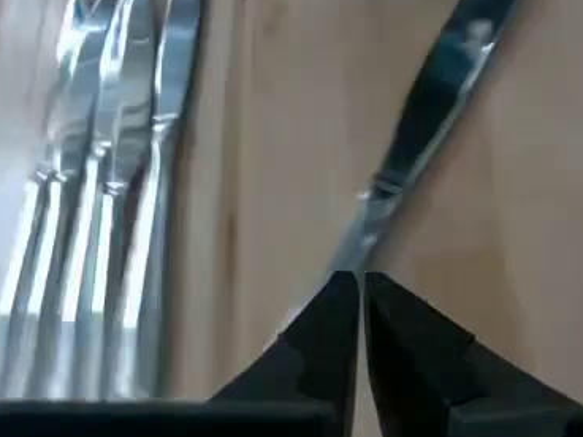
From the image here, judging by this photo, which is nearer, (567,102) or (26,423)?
(26,423)

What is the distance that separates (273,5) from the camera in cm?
21.5

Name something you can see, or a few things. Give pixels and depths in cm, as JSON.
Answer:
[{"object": "lone silver knife", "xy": [442, 67], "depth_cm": 16.8}]

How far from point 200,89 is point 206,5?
45 mm

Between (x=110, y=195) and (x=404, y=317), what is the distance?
0.172 metres

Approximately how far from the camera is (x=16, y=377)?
0.705ft

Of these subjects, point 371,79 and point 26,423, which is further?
point 371,79

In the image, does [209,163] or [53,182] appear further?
[53,182]

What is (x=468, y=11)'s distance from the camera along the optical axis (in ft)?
0.557

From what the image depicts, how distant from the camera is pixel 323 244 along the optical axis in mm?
171

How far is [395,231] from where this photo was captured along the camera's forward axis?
0.161 m

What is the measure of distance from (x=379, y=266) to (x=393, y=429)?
0.268 feet

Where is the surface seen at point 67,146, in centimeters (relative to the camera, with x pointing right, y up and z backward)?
(-10.6, 3.4, -24.7)

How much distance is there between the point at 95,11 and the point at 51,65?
0.037 m

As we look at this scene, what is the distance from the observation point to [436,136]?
6.42 inches

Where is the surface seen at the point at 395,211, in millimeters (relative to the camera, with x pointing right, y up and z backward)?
(33, 2, -163)

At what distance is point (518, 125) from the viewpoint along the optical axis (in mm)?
153

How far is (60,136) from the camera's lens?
251 mm
